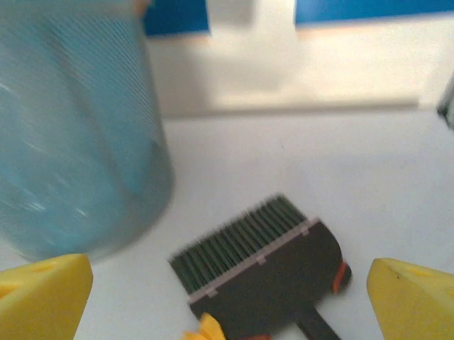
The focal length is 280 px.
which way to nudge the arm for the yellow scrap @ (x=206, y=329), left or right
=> left
